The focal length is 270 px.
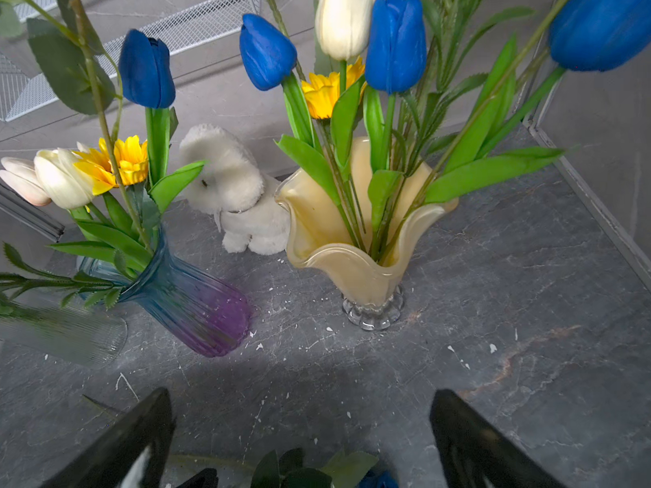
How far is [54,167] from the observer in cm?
19.0

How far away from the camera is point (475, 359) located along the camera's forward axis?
1.163ft

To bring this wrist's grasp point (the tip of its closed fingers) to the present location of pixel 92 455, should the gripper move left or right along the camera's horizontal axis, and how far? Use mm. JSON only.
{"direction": "left", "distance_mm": 47}

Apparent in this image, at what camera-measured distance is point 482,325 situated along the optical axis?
374 millimetres

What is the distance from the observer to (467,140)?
0.18 meters

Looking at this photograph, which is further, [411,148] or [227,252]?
[227,252]

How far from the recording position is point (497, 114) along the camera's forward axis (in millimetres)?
167

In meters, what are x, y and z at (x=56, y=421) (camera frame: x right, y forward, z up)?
(-0.445, 0.419, -0.274)

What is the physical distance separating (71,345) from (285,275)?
34.6 centimetres

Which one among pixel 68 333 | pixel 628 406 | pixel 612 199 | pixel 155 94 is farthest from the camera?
pixel 612 199

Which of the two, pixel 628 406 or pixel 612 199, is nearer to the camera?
pixel 628 406

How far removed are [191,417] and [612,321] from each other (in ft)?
1.83

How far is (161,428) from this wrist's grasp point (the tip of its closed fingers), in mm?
47

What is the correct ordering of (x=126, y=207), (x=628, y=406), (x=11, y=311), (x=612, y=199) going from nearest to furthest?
(x=126, y=207) < (x=628, y=406) < (x=11, y=311) < (x=612, y=199)

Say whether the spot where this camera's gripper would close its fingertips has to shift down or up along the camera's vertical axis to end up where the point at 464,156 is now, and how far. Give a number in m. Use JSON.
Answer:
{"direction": "up", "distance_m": 0.104}

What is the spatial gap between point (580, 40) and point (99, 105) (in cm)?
21.9

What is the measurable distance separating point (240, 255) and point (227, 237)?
42mm

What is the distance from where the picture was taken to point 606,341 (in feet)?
1.11

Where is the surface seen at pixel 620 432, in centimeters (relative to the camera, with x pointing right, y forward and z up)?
(29.6, 29.8, -17.7)

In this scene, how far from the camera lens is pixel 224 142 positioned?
34.7 centimetres

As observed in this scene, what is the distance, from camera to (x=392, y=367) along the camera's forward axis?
1.204 ft

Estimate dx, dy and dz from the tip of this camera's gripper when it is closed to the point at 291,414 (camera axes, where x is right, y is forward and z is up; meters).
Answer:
(-0.040, 0.266, -0.161)

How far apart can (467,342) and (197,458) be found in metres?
0.39

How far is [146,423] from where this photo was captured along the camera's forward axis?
72mm

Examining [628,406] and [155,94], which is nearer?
[155,94]

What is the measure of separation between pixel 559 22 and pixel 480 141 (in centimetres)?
5.9

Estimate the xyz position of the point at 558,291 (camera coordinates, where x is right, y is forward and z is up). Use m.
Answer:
(0.301, 0.378, -0.058)
